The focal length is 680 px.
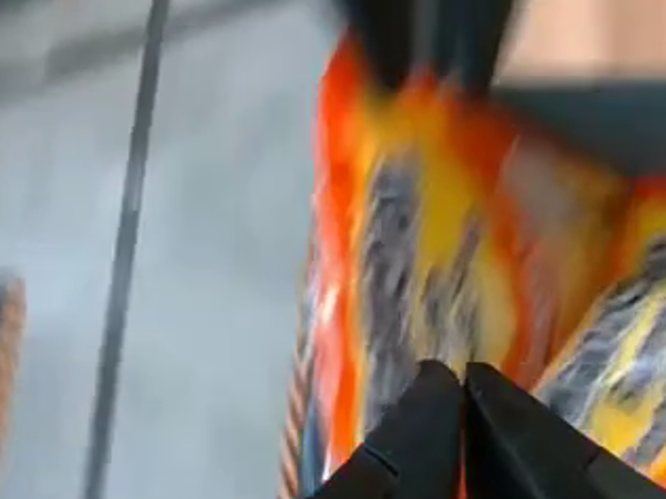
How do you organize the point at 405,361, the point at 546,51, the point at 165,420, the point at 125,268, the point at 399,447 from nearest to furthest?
the point at 399,447 < the point at 405,361 < the point at 546,51 < the point at 165,420 < the point at 125,268

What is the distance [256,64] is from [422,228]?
160.8 cm

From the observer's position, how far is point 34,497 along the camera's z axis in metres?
1.79

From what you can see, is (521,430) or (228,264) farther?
(228,264)

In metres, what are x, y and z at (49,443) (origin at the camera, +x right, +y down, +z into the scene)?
(-0.722, 0.500, 1.810)

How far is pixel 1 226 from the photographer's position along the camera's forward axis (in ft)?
7.29

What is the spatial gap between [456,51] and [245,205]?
4.795 ft

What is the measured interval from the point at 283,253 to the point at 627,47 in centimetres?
126.2

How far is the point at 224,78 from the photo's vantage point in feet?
5.80

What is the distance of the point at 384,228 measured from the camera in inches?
7.24

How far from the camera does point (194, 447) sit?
151.0cm

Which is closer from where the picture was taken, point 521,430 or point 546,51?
point 521,430

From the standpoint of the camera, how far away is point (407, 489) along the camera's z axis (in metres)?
0.06

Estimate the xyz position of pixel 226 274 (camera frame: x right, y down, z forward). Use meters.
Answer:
(-0.237, 0.059, 1.584)

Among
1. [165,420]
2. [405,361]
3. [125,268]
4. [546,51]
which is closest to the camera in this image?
[405,361]

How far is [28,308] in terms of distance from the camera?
2016 millimetres

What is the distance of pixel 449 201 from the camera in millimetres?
187

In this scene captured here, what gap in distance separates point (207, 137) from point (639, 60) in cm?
156.6

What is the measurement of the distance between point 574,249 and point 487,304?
33 millimetres

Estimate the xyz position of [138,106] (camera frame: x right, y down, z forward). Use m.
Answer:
(-0.529, -0.393, 1.956)

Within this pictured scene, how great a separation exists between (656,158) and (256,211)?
1.41m

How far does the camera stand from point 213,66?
1.81 m

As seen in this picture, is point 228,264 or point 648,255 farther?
point 228,264
